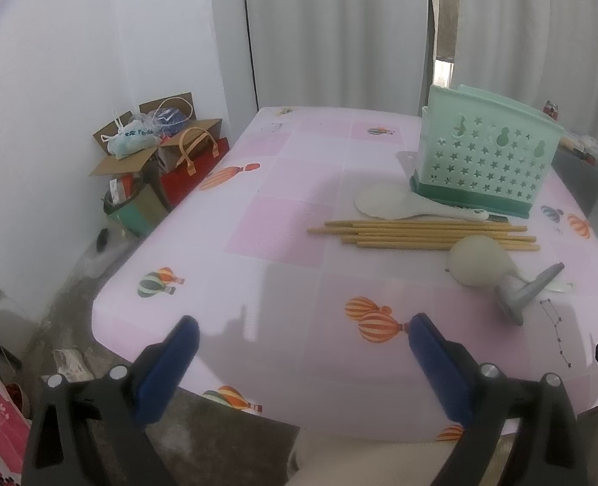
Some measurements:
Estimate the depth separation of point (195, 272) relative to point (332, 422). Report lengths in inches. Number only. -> 4.0
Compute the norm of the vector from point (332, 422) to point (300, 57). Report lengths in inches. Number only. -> 51.0
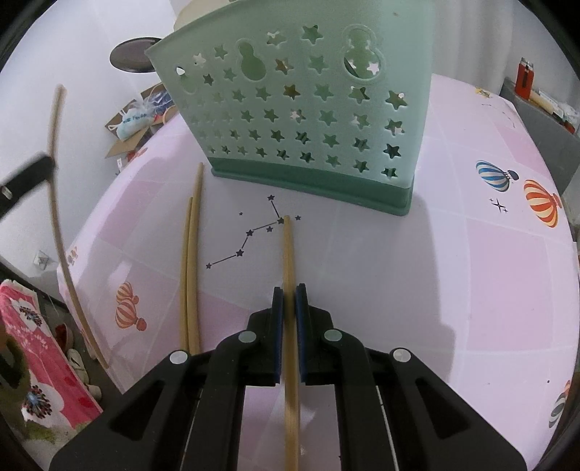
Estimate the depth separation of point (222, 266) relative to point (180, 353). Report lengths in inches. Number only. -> 3.5
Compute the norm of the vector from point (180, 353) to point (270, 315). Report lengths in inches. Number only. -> 1.7
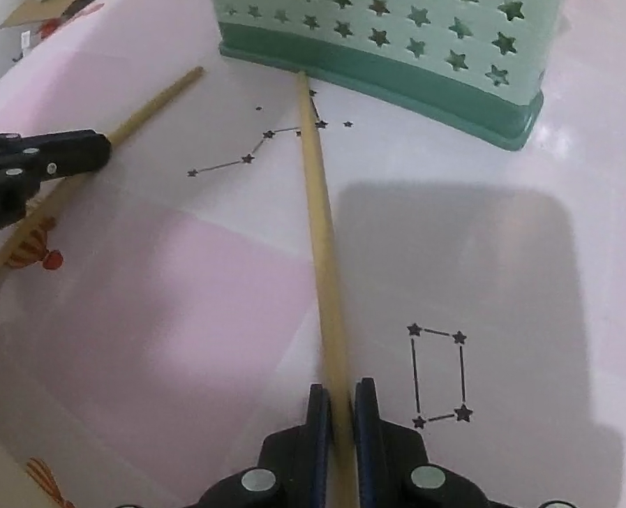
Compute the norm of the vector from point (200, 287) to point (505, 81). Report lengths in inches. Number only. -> 5.8
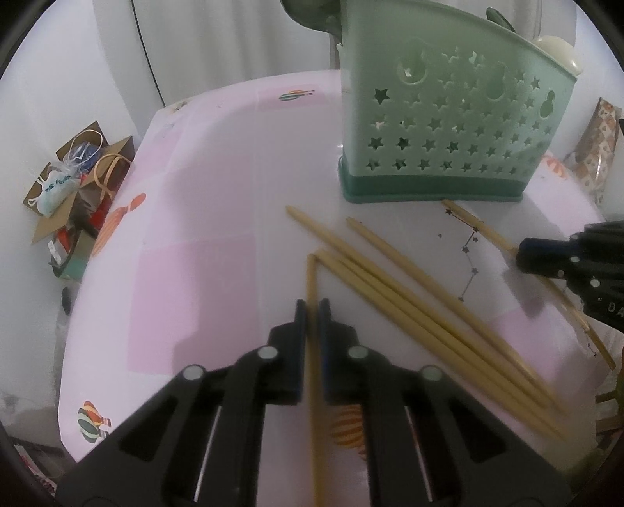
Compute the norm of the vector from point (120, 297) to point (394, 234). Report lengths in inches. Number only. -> 8.8
